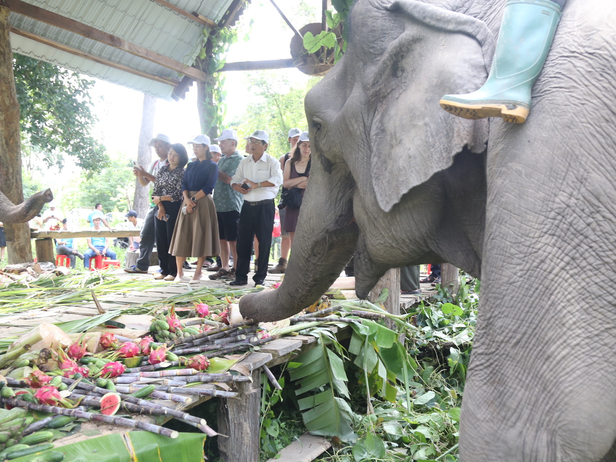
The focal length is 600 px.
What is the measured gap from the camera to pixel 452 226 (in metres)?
2.02

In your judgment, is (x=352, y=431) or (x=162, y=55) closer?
(x=352, y=431)

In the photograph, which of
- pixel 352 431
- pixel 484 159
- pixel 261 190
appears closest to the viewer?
pixel 484 159

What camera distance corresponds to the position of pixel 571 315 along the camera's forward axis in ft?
4.56

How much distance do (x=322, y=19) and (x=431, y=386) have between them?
3.96m

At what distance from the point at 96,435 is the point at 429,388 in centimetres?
342

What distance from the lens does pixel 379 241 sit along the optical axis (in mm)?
2149

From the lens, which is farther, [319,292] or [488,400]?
[319,292]

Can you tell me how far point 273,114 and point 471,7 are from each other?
2818cm

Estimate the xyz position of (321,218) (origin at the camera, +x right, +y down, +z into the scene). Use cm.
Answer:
(6, -5, 244)

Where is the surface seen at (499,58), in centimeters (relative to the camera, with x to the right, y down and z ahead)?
(50, -45, 155)

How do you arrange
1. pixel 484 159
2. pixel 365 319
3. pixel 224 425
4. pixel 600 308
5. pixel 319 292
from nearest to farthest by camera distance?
pixel 600 308, pixel 484 159, pixel 319 292, pixel 224 425, pixel 365 319

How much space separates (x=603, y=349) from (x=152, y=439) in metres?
1.81

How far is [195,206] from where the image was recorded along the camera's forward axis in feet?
23.2

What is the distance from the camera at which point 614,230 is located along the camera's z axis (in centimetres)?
139

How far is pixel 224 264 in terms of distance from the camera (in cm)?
796

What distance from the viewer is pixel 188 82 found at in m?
11.6

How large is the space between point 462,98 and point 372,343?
3237 millimetres

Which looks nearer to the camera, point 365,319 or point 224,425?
point 224,425

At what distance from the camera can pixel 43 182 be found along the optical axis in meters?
47.1

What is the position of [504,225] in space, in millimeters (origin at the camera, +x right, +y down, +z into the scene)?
(506, -15, 1509)

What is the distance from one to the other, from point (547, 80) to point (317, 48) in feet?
11.5

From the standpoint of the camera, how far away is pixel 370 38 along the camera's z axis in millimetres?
2152
